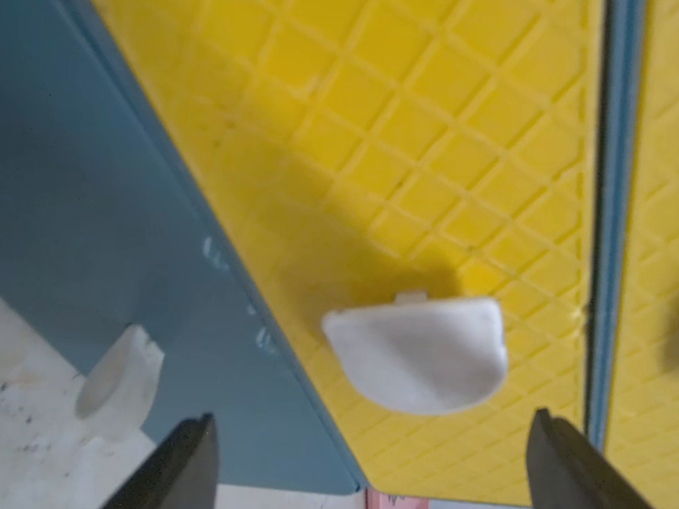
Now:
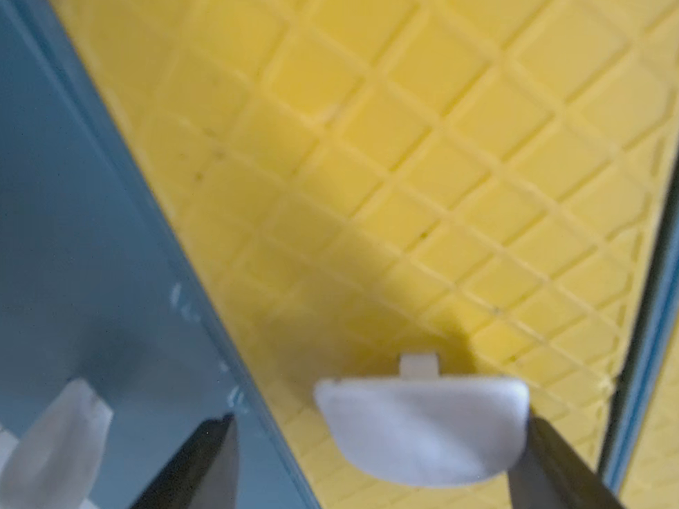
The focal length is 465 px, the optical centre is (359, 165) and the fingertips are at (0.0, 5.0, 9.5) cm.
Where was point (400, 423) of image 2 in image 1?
[399, 352]
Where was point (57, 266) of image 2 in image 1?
[112, 228]
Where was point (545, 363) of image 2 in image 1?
[520, 296]
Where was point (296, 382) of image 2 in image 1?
[311, 322]
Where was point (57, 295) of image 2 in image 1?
[114, 253]
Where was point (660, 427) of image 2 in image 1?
[632, 354]
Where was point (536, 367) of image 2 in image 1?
[512, 301]
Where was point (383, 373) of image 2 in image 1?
[378, 303]
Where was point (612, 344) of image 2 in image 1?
[575, 276]
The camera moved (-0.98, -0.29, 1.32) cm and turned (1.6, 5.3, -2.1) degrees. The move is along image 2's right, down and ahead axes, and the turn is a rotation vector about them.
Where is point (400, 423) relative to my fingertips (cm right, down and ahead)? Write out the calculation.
Same point in image 1: (399, 352)
Lens distortion: small
Without the rotation = (399, 352) rotated by (-1.6, -5.3, 2.1) degrees = (349, 367)
Disparity in y = 367 − 423 = -56 px
Pixels from centre = 367 − 165 = 202 px
Depth = (focal length × move down − pixels from centre × move ahead) ÷ disparity = (465 × (-0.29) − 202 × 1.32) ÷ (-56) = (-134.85 − 266.64) ÷ (-56) = -401.49 ÷ (-56) = 7.2 cm
Right of the camera ≈ 0.6 cm
Down from the camera ≈ 3.7 cm
Offset = (right, down, depth) − fingertips = (0.6, 3.7, 7.2) − (0.0, 5.0, 9.5) = (0.6, -1.3, -2.3) cm
Between the fingers? no
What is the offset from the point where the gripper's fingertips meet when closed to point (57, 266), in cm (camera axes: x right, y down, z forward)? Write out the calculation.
Same point in image 1: (112, 228)
Lens distortion: small
Without the rotation = (112, 228) rotated by (-1.6, -5.3, 2.1) degrees = (50, 235)
Disparity in y = 235 − 266 = -31 px
Pixels from centre = 235 − 165 = 70 px
Depth = (focal length × move down − pixels from centre × move ahead) ÷ disparity = (465 × (-0.29) − 70 × 1.32) ÷ (-31) = (-134.85 − 92.4) ÷ (-31) = -227.25 ÷ (-31) = 7.3 cm
Right of the camera = (x − centre x) × depth ÷ focal length = (57 − 359) × 7.3 ÷ 465 = -4.7 cm
Down from the camera = (y − centre y) × depth ÷ focal length = (266 − 165) × 7.3 ÷ 465 = 1.6 cm
Offset = (right, down, depth) − fingertips = (-4.7, 1.6, 7.3) − (0.0, 5.0, 9.5) = (-4.7, -3.4, -2.2) cm
Between the fingers? no
